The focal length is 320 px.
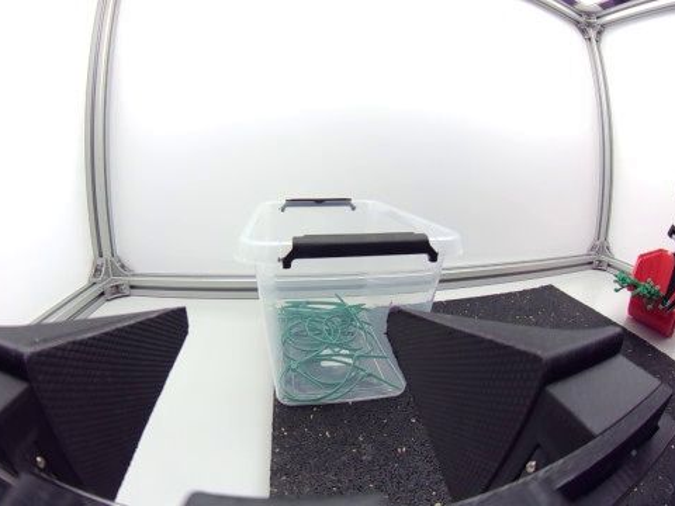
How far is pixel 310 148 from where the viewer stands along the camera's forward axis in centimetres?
58.3

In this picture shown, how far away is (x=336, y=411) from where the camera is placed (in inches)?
11.63

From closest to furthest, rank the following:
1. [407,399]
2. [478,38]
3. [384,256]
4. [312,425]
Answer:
1. [384,256]
2. [312,425]
3. [407,399]
4. [478,38]

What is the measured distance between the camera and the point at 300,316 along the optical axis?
10.12 inches

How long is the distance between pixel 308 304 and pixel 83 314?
45.3 cm

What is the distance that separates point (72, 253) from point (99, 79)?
13.92 inches

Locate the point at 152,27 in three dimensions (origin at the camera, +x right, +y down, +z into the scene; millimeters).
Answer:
(-366, -469, 454)

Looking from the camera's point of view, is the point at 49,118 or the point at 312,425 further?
the point at 49,118

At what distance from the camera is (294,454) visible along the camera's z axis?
0.771 ft

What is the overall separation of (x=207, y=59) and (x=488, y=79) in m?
0.621

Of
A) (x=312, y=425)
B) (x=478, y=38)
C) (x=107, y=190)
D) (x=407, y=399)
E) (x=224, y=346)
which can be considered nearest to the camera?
(x=312, y=425)

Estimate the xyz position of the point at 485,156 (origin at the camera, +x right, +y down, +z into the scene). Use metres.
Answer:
(0.345, -0.208, 0.649)

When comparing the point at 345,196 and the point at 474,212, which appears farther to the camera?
the point at 474,212

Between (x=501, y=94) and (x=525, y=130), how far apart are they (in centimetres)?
10.7

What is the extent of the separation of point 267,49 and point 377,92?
23.3 cm

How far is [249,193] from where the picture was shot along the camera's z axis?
1.923 ft

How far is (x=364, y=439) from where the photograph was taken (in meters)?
0.258

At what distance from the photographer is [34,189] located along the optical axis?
1.054 ft

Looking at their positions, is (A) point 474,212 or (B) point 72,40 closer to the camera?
(B) point 72,40

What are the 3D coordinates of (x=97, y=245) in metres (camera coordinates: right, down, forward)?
(-0.482, -0.007, 0.515)

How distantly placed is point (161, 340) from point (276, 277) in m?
0.165

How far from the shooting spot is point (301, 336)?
26.6cm

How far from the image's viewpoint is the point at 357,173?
612 mm
